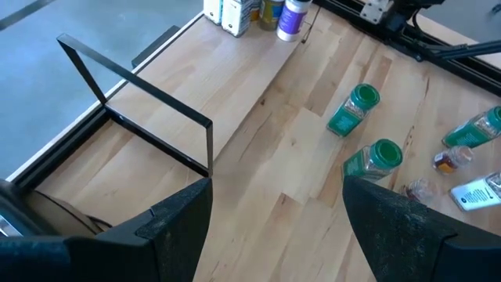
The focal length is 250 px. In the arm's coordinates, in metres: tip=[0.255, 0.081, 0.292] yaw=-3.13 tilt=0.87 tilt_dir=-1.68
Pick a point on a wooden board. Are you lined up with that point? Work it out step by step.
Wooden board: at (280, 238)
Where the gripper would land if lowered vertically: (230, 256)
Error right in the picture ≈ 0.077 m
Error up in the picture ≈ 0.026 m
Picture right, in the arm's axes = (cos(yaw), sin(yaw)) = (cos(-3.13), sin(-3.13)) = (-1.000, -0.012)
Picture up, in the arm's axes = (-sin(yaw), cos(yaw)) = (0.012, -1.000)
Move = error right × picture right + error up × picture up = 0.077 × (-1.000, -0.012) + 0.026 × (0.012, -1.000) = (-0.077, -0.027) m
Goal = tip + move = (0.255, 0.081) + (-0.077, -0.027) = (0.178, 0.054) m
Length of the move = √((-0.077)² + (-0.027)²) = 0.082 m
Lined up (within 0.02 m)? 0.082 ≥ 0.02, so no
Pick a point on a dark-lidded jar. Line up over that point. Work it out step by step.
Dark-lidded jar: at (362, 99)
Where the gripper would land if lowered vertically: (230, 256)
Error right in the picture ≈ 0.195 m
Error up in the picture ≈ 0.222 m
Picture right, in the arm's axes = (cos(yaw), sin(yaw)) = (cos(-3.13), sin(-3.13)) = (-1.000, -0.012)
Picture up, in the arm's axes = (-sin(yaw), cos(yaw)) = (0.012, -1.000)
Move = error right × picture right + error up × picture up = 0.195 × (-1.000, -0.012) + 0.222 × (0.012, -1.000) = (-0.192, -0.224) m
Goal = tip + move = (0.255, 0.081) + (-0.192, -0.224) = (0.063, -0.143) m
Length of the move = √((-0.192)² + (-0.224)²) = 0.295 m
Lined up already (within 0.02 m)? 0.295 ≥ 0.02, so no
